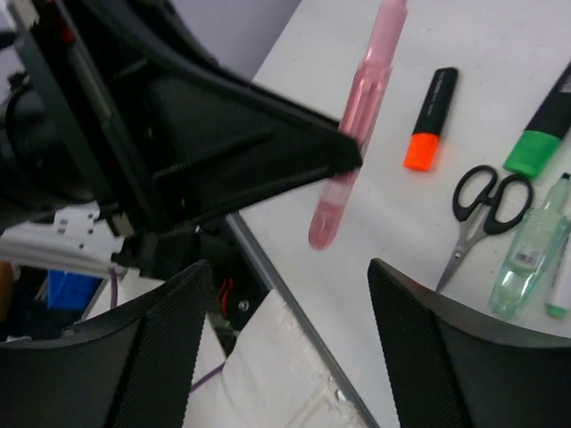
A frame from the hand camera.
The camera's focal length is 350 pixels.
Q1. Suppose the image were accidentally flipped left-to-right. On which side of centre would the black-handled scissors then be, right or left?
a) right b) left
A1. b

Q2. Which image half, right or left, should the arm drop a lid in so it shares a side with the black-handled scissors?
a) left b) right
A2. b

